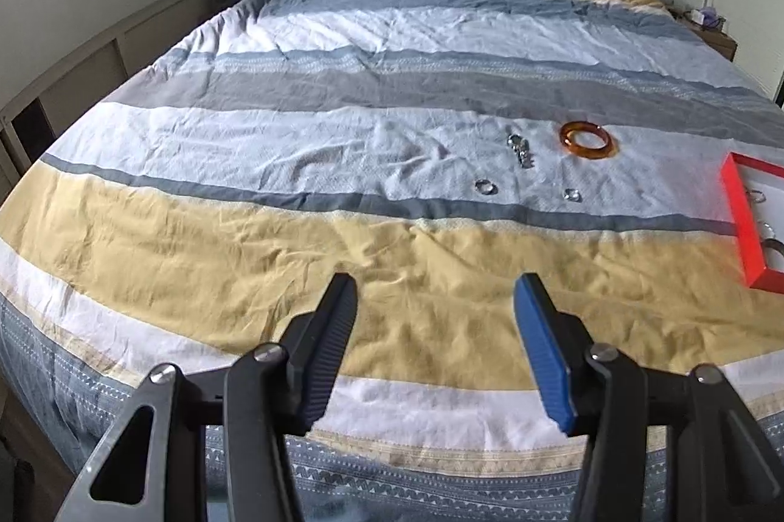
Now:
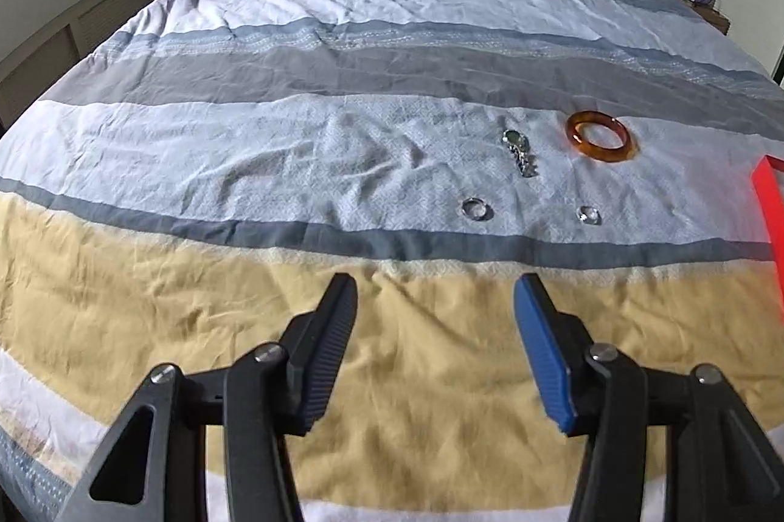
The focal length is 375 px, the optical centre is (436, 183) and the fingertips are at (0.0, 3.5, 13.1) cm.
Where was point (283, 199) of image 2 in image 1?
[343, 178]
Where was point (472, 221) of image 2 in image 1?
[482, 194]
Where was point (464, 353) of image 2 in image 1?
[473, 274]
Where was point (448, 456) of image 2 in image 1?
[459, 344]
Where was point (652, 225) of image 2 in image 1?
[623, 204]
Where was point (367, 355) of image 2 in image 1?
[405, 276]
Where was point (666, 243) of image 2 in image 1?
[633, 216]
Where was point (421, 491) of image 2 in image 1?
[439, 371]
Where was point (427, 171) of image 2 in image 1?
[450, 162]
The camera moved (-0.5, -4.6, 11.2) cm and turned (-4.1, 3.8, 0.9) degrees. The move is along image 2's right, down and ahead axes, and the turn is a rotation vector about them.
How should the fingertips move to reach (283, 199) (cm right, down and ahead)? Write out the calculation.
Same point in image 1: (343, 178)
Lens distortion: small
Corrected for the turn = (343, 178) rotated by (4.1, -3.8, -0.9) degrees = (315, 152)
Disparity in y = 152 - 199 = -47 px
Pixels from centre = 152 - 183 = -31 px
Depth = (focal length * move down - pixels from centre * move ahead) / disparity = (375 * (-4.6) - (-31) * 11.2) / (-47) = (-1725 - (-347.2)) / (-47) = -1377.8 / (-47) = 29.3 cm
Right of the camera ≈ -12.8 cm
Down from the camera ≈ 1.3 cm
Offset = (right, down, depth) - fingertips = (-12.8, 1.3, 29.3) - (0.0, 3.5, 13.1) = (-12.8, -2.2, 16.2) cm
Would the fingertips close on that exact spot? no
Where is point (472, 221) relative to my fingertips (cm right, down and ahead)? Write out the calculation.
Same point in image 1: (482, 194)
Lens distortion: small
Corrected for the turn = (482, 194) rotated by (4.1, -3.8, -0.9) degrees = (457, 167)
Disparity in y = 167 - 221 = -54 px
Pixels from centre = 167 - 183 = -16 px
Depth = (focal length * move down - pixels from centre * move ahead) / disparity = (375 * (-4.6) - (-16) * 11.2) / (-54) = (-1725 - (-179.2)) / (-54) = -1545.8 / (-54) = 28.6 cm
Right of the camera = (x - centre x) * depth / focal length = (472 - 436) * 28.6 / 375 = 2.7 cm
Down from the camera = (y - centre y) * depth / focal length = (221 - 183) * 28.6 / 375 = 2.9 cm
Offset = (right, down, depth) - fingertips = (2.7, 2.9, 28.6) - (0.0, 3.5, 13.1) = (2.7, -0.6, 15.5) cm
Would the fingertips close on that exact spot? no
